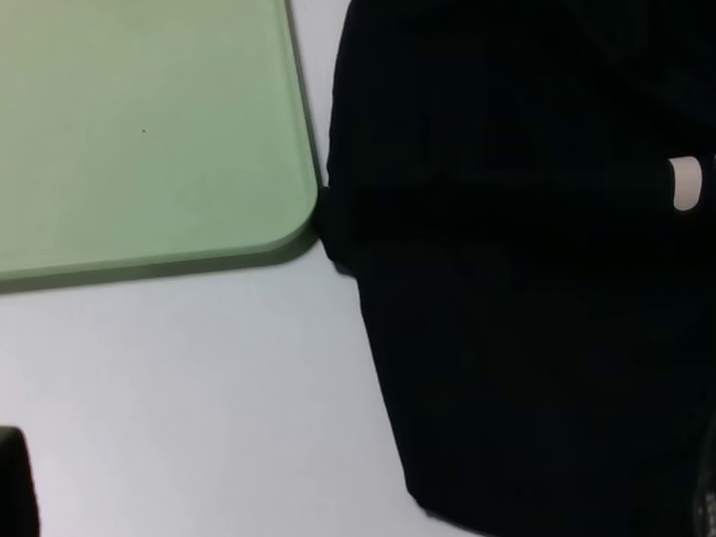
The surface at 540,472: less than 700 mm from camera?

yes

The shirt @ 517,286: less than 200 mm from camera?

no

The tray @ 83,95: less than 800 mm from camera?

yes

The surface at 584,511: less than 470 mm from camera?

yes

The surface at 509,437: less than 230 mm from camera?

no

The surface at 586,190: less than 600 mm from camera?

yes

